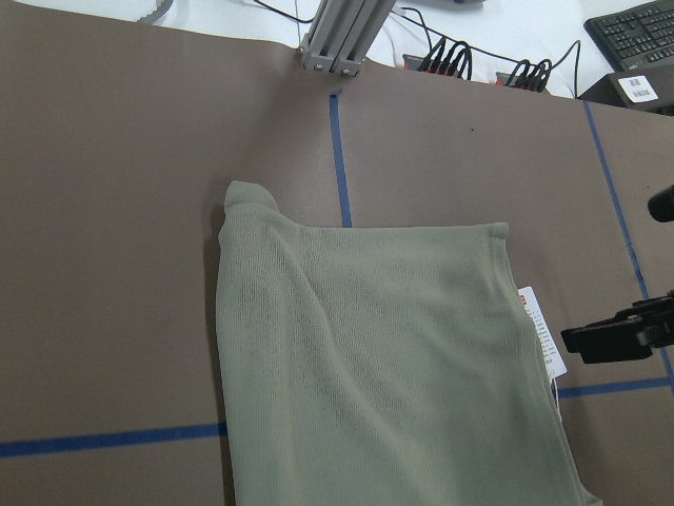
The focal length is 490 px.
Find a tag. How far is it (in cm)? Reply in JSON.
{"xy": [555, 366], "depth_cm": 53.0}
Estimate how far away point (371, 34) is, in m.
0.511
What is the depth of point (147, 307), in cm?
40.4
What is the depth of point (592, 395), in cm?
53.2
